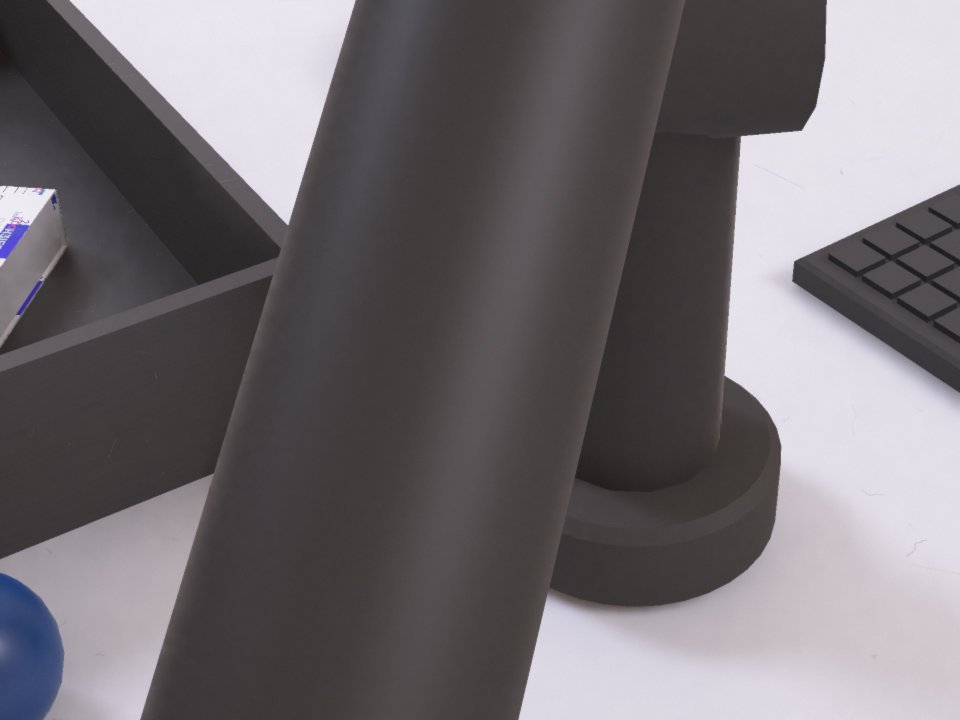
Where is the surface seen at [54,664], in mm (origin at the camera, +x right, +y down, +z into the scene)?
(-126, 90, 497)

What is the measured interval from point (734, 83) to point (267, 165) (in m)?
0.374

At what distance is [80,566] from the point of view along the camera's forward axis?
0.575 m

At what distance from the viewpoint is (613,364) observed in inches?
20.16

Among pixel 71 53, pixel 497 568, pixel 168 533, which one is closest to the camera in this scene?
pixel 497 568

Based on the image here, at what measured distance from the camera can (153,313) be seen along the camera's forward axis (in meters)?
0.562

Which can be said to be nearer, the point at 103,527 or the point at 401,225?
the point at 401,225

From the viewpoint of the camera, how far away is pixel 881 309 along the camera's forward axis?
2.138 ft

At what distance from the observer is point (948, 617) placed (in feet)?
1.779

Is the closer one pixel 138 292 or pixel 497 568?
pixel 497 568

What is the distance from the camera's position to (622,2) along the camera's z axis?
0.285 metres

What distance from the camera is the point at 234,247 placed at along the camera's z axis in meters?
0.637

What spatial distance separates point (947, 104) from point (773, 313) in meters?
0.195

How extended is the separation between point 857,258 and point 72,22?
352 mm

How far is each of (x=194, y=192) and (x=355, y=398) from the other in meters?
0.418

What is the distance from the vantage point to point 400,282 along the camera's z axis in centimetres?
26.2

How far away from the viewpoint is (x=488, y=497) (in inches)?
10.10

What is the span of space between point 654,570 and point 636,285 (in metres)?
0.099

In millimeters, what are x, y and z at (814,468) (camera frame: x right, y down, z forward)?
(120, 39, 601)

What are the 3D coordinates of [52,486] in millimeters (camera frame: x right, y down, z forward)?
(-146, 43, 574)

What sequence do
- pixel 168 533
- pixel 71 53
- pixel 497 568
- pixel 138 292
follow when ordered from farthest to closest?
1. pixel 71 53
2. pixel 138 292
3. pixel 168 533
4. pixel 497 568

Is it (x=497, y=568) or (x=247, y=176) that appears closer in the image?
(x=497, y=568)

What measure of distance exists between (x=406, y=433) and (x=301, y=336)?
0.025m
